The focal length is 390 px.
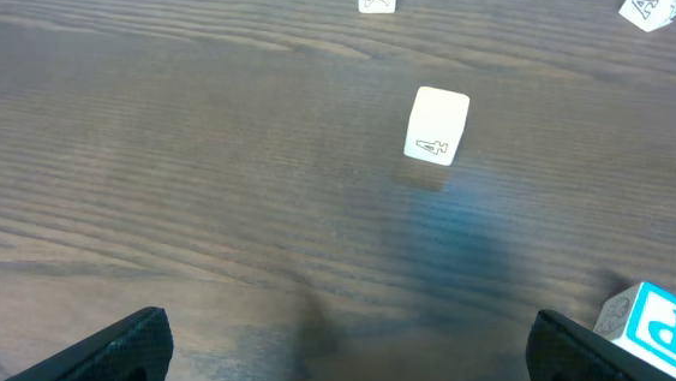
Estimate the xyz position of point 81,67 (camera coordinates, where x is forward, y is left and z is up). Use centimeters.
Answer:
(28.8, 18.8, 9.0)

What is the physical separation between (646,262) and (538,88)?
0.130m

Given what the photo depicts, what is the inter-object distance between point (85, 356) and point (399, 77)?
248mm

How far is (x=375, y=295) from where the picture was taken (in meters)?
0.193

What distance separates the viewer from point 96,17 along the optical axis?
32.0 cm

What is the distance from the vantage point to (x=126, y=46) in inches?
11.80

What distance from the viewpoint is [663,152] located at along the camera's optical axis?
234 millimetres

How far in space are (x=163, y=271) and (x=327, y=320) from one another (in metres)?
0.089

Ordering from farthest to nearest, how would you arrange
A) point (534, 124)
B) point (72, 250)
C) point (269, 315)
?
point (534, 124), point (72, 250), point (269, 315)

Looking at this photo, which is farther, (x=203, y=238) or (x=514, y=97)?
(x=514, y=97)

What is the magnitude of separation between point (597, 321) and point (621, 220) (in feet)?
0.210

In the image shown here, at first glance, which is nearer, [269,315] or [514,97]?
[269,315]

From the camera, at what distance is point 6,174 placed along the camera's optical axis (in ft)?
0.781

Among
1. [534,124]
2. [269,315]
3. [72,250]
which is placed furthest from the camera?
[534,124]

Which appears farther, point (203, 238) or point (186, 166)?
point (186, 166)

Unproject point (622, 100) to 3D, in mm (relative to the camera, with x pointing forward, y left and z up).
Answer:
(258, -193, 61)

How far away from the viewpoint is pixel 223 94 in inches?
10.59

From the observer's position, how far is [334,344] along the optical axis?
0.594 ft

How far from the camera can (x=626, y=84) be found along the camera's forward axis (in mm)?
266

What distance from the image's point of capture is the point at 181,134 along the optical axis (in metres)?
0.251

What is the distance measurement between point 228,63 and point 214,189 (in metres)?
0.109

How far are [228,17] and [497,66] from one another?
21.3 centimetres

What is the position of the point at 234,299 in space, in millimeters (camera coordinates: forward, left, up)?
(194, 51, -54)
